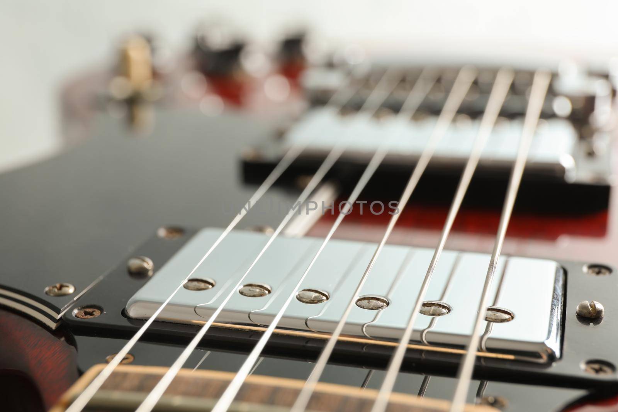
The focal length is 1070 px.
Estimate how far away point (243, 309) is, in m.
0.196
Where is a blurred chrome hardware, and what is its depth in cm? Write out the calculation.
Pixel: (477, 95)
Opposite edges: (302, 83), (608, 98)
Apparent size = sqrt((608 - 302)^2 + (98 - 83)^2) = 306 px
Physical size: about 8.9 cm
Depth = focal length * physical size / apparent size = 1070 * 8.9 / 306 = 31.1 cm
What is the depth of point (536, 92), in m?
0.310
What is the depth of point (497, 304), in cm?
19.6
